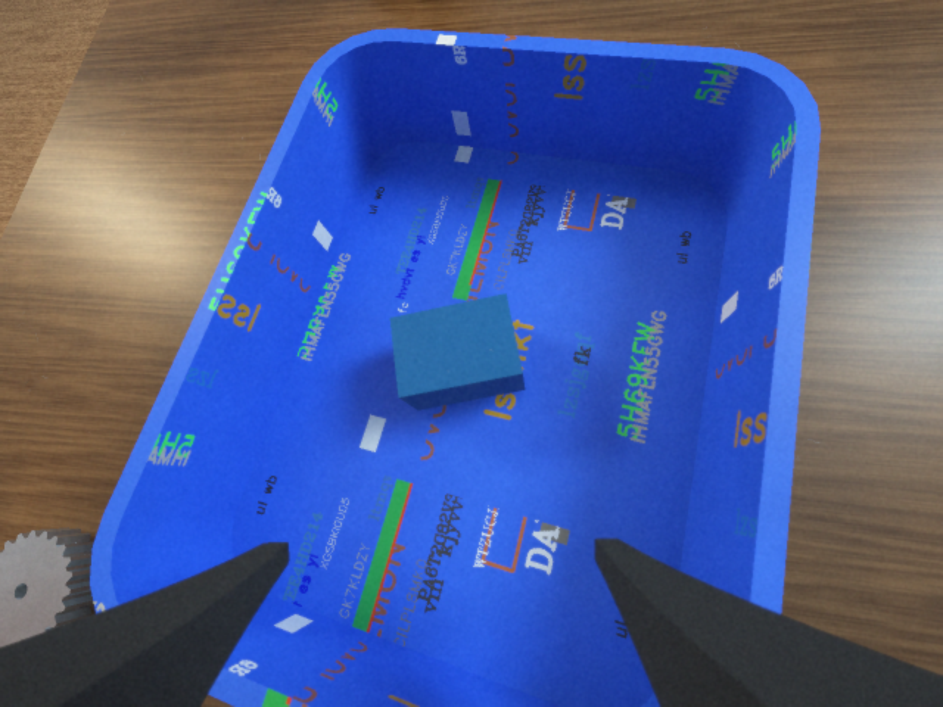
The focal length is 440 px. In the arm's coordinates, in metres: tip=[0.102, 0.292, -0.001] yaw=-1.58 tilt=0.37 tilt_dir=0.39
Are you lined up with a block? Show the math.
Block: pixel (456, 354)
Spot straight below the gripper: (475, 529)
Offset right in the image ≈ -0.003 m
Offset up in the image ≈ 0.070 m
Image right, in the arm's axes = (cos(yaw), sin(yaw)) = (cos(-1.58), sin(-1.58)) = (-0.009, -1.000)
Image up, in the arm's axes = (-sin(yaw), cos(yaw)) = (1.000, -0.009)
Move = offset right × image right + offset up × image up = -0.003 × (-0.009, -1.000) + 0.070 × (1.000, -0.009) = (0.070, 0.002) m
New position = tip + move = (0.102, 0.292) + (0.070, 0.002) = (0.172, 0.294) m
Length of the move = √(0.070² + 0.002²) = 0.070 m
Lined up (within 0.02 m)? 0.070 ≥ 0.02, so no
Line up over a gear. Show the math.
Gear: pixel (43, 582)
Spot straight below the gripper: (475, 529)
Offset right in the image ≈ -0.195 m
Offset up in the image ≈ -0.022 m
Image right, in the arm's axes = (cos(yaw), sin(yaw)) = (cos(-1.58), sin(-1.58)) = (-0.009, -1.000)
Image up, in the arm's axes = (-sin(yaw), cos(yaw)) = (1.000, -0.009)
Move = offset right × image right + offset up × image up = -0.195 × (-0.009, -1.000) + (-0.022) × (1.000, -0.009) = (-0.020, 0.195) m
New position = tip + move = (0.102, 0.292) + (-0.020, 0.195) = (0.082, 0.487) m
Length of the move = √((-0.020)² + 0.195²) = 0.196 m
Lined up already (within 0.02 m)? 0.196 ≥ 0.02, so no
